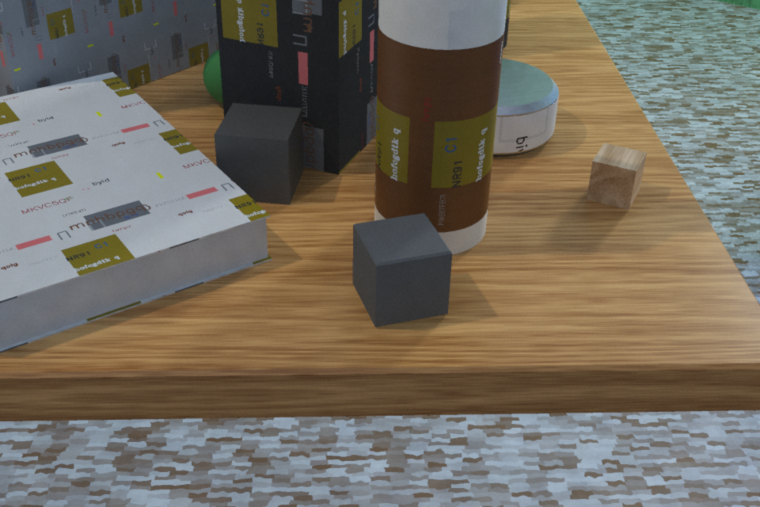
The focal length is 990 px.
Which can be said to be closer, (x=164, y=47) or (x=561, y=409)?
(x=561, y=409)

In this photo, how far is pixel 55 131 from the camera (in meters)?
0.582

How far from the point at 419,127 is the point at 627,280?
0.136 meters

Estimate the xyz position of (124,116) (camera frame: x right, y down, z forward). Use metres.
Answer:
(-0.155, -0.083, 0.599)

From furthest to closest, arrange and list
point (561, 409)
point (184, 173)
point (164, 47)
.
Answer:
point (164, 47) → point (184, 173) → point (561, 409)

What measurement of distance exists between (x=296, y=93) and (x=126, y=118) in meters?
0.106

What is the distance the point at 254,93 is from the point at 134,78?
0.143 meters

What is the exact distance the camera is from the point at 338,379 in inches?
17.83

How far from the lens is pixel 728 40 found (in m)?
3.297

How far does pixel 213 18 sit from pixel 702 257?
0.397 metres

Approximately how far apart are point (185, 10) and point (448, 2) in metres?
0.311

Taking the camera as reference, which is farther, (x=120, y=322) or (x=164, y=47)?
(x=164, y=47)

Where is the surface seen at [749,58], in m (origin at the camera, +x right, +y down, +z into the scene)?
(1.187, -0.627, 3.175)

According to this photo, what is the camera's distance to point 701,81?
301.0cm

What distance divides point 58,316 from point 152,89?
273 mm

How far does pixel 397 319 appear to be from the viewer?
478 millimetres

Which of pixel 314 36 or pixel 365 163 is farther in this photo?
pixel 365 163

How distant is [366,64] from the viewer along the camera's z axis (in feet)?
1.971

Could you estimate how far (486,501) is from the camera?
1.598m

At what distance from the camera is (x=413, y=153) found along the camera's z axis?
0.498 m

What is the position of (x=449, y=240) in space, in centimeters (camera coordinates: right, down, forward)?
(3.7, -0.7, 52.6)

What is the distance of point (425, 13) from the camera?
457 millimetres

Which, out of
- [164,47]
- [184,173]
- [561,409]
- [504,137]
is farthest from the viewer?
[164,47]
